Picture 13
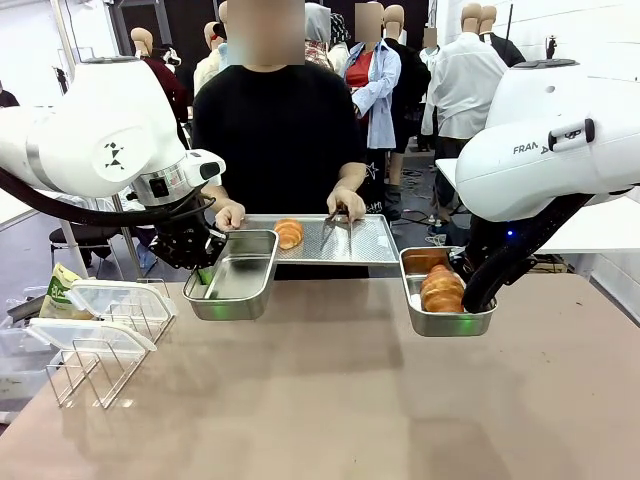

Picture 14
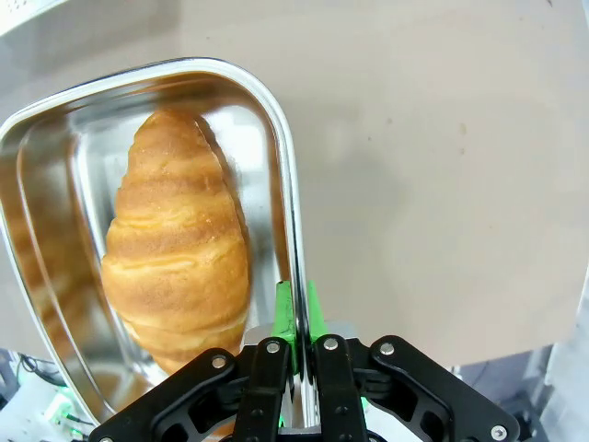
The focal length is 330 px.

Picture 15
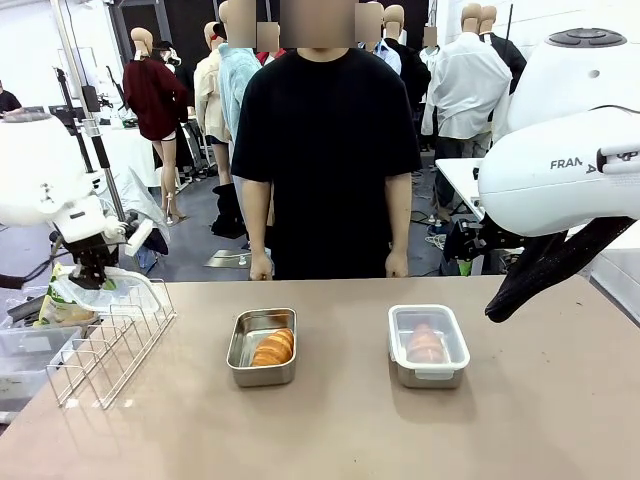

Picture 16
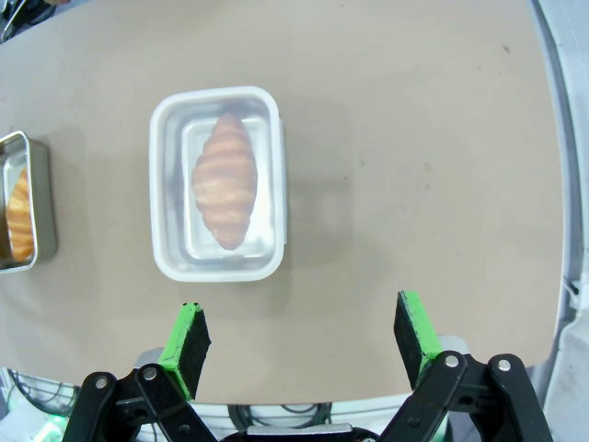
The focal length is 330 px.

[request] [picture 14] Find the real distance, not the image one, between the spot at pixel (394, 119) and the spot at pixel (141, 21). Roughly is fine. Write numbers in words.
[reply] Twenty-eight centimetres.
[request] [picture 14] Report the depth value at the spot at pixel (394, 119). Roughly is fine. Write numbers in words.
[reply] Thirty centimetres.
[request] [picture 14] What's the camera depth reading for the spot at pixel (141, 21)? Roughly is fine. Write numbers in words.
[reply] Twenty-seven centimetres.
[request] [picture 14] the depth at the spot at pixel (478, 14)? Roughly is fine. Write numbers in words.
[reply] Twenty-six centimetres.
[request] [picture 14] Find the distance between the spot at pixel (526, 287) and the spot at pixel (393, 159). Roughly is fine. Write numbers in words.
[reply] Twenty-four centimetres.
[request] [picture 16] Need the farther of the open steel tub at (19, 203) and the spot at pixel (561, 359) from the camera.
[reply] The spot at pixel (561, 359).
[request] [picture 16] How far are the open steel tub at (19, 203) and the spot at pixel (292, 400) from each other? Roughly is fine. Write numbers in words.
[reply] Forty-four centimetres.
